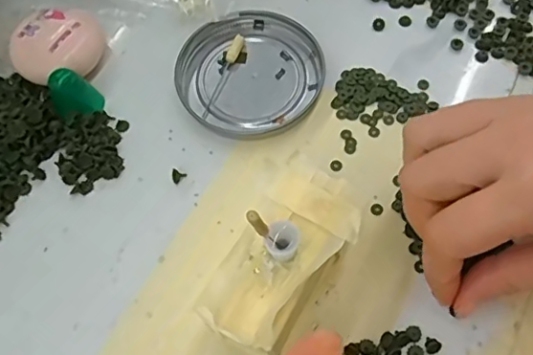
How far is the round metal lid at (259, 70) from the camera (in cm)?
29.3
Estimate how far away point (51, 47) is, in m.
0.284
